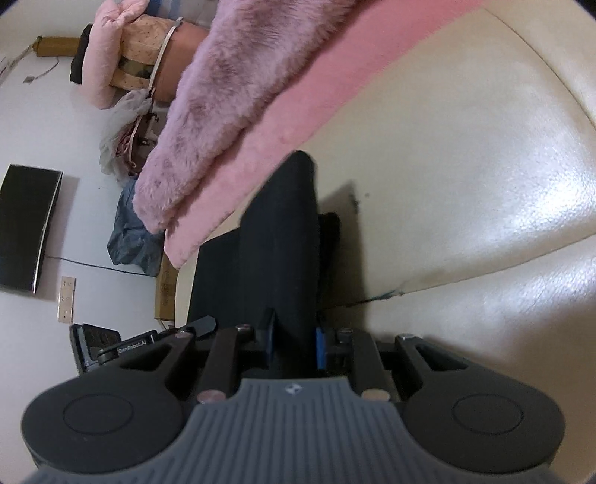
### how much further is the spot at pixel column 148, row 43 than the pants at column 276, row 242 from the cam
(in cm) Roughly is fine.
96 centimetres.

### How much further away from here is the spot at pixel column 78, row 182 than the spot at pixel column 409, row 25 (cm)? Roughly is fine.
112 centimetres.

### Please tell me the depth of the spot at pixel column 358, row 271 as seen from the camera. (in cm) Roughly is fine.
17 centimetres.

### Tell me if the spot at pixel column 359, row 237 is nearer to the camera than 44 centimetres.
Yes.

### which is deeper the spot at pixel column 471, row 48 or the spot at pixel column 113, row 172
The spot at pixel column 113, row 172.

